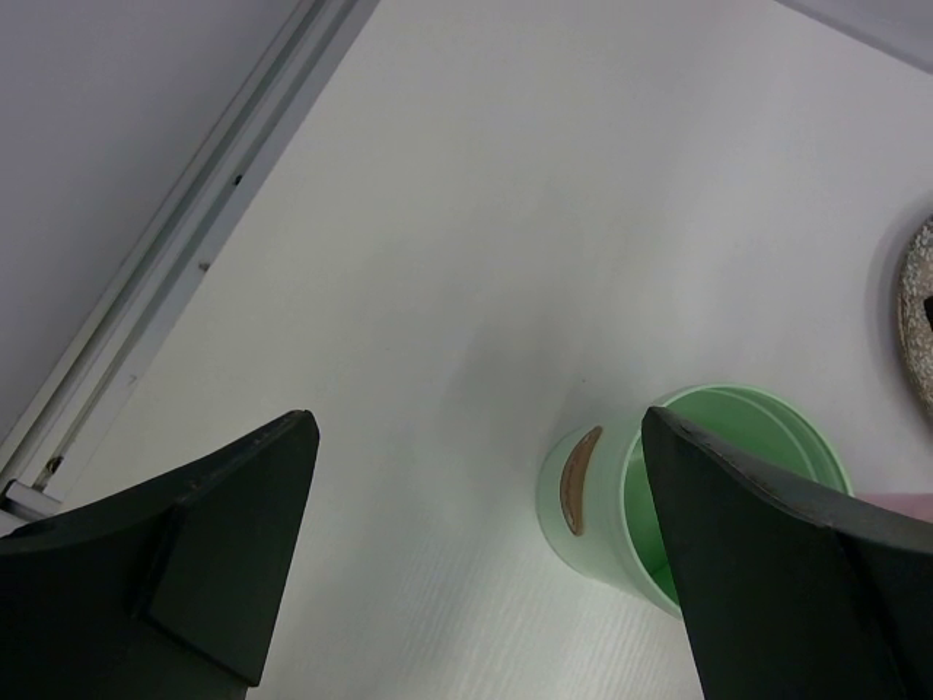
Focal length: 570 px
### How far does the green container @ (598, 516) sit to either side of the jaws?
0.055 metres to the right

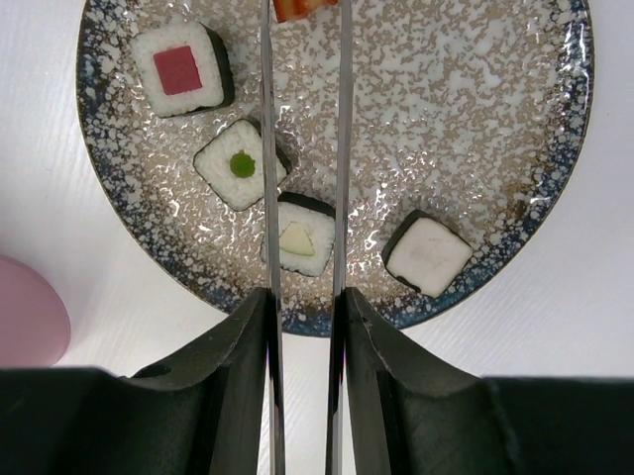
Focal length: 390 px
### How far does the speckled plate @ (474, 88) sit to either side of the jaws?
0.090 metres to the right

